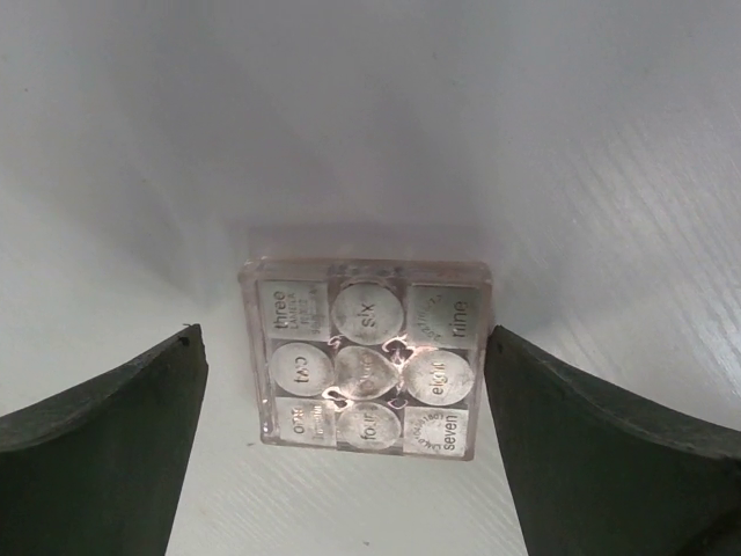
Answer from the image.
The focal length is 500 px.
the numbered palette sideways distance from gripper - 7mm right.
